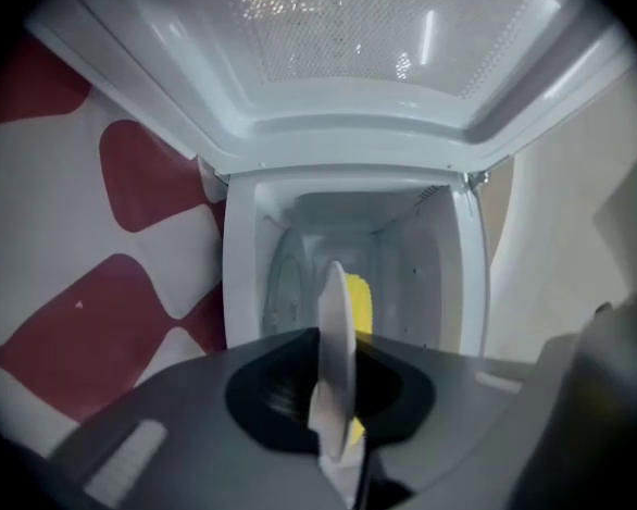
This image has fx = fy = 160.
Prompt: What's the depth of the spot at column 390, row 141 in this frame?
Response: Looks like 8.7 centimetres.

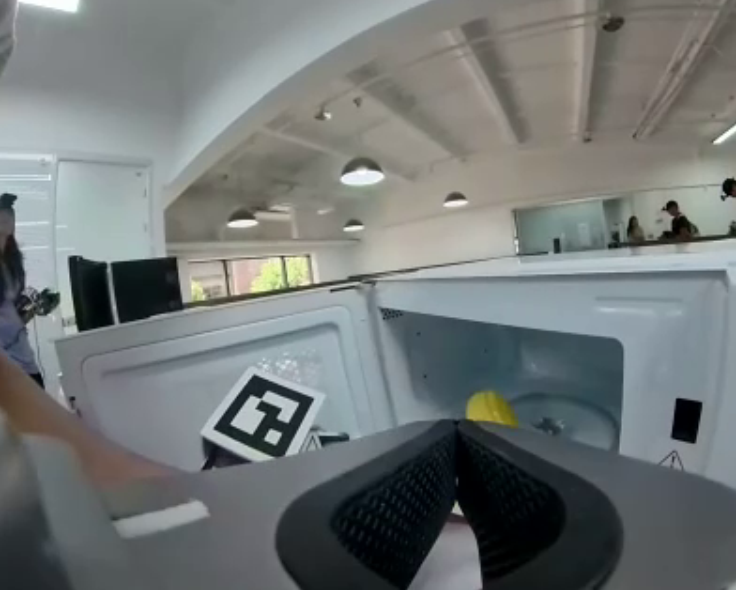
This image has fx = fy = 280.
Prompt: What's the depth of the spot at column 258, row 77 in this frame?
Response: Looks like 157.7 centimetres.

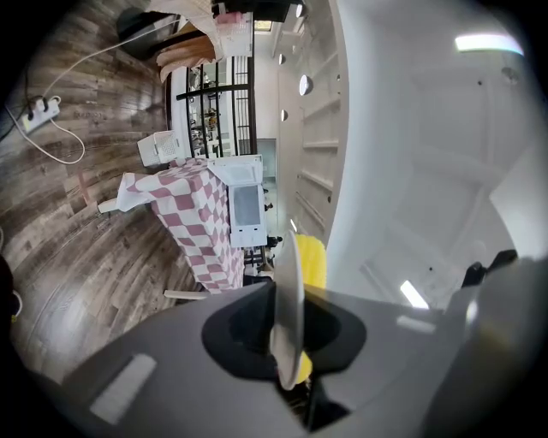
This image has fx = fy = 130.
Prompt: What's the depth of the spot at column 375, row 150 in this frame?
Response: Looks like 148.7 centimetres.

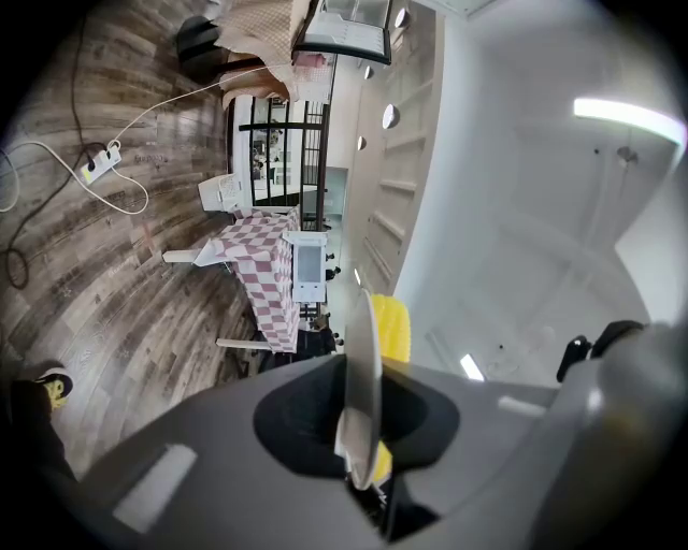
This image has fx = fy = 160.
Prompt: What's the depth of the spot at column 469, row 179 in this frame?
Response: Looks like 160.4 centimetres.

